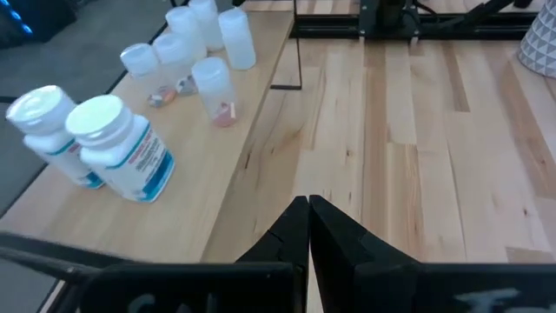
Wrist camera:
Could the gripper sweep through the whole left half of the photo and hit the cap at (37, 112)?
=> yes
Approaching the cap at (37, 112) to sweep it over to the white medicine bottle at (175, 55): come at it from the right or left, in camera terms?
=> left
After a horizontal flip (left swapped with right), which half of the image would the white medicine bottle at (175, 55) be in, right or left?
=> right
